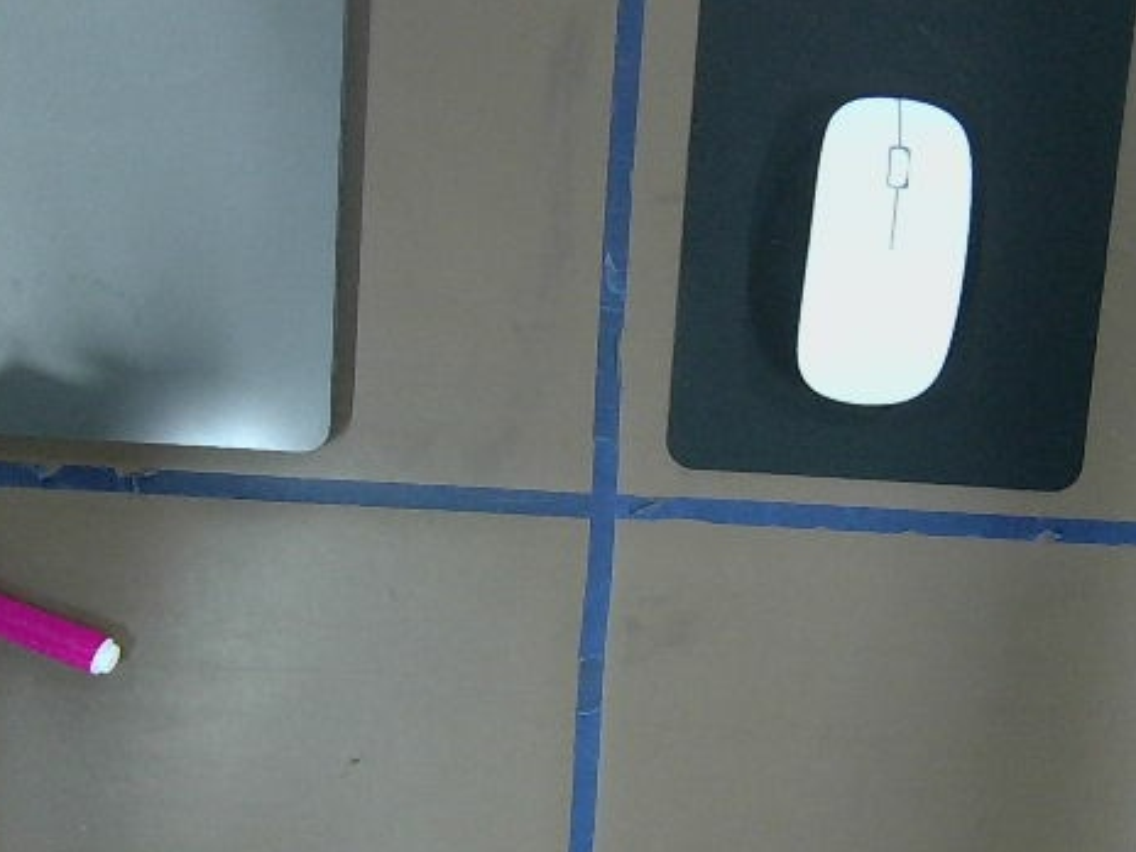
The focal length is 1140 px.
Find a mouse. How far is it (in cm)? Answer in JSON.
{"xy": [892, 192], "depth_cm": 41.3}
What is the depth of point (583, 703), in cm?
46.1
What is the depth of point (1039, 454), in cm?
45.1
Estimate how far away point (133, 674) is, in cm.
45.7
